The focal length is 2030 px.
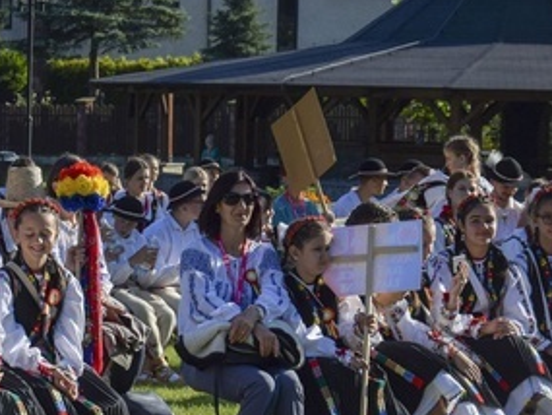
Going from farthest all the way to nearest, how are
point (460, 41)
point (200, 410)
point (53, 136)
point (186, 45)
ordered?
point (186, 45)
point (53, 136)
point (460, 41)
point (200, 410)

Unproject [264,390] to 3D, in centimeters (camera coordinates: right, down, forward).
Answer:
(-6, 88, 976)

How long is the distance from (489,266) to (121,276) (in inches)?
176

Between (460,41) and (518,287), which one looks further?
(460,41)

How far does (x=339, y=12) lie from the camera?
70.4 metres

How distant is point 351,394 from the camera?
10.1 meters

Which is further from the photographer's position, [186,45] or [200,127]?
[186,45]

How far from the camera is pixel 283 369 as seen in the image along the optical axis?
9944 mm

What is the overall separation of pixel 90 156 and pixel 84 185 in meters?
42.8

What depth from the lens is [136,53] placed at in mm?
64714

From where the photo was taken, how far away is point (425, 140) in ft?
157

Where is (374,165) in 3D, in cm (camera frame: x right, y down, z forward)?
(71, -30, 1475)

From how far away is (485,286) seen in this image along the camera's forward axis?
36.1 feet

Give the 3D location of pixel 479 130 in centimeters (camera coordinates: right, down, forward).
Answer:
(375, -141, 3786)

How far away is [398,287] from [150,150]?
1846 inches

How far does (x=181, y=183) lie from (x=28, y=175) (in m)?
2.84

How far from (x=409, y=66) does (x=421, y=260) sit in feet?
92.6

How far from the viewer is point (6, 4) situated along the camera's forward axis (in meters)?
67.6

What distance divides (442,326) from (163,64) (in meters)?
48.1

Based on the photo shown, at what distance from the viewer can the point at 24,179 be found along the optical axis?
11.6m

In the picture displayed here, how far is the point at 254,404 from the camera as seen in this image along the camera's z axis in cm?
975

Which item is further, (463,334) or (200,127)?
(200,127)

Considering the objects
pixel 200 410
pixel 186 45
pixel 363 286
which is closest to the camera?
pixel 363 286
